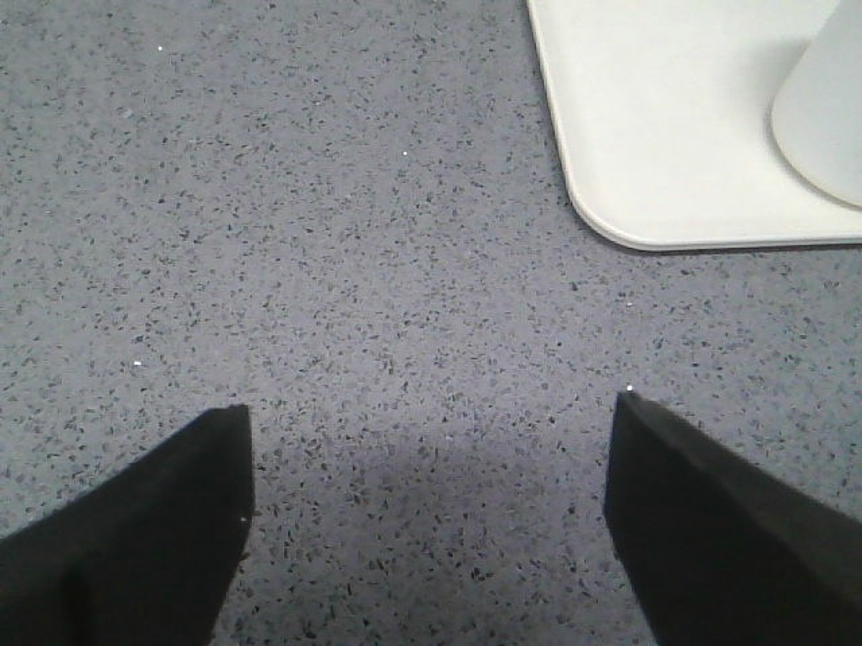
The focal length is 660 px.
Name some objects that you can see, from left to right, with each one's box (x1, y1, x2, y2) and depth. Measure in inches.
1. white tray: [528, 0, 862, 250]; 13.0 in
2. white cup: [772, 0, 862, 206]; 11.9 in

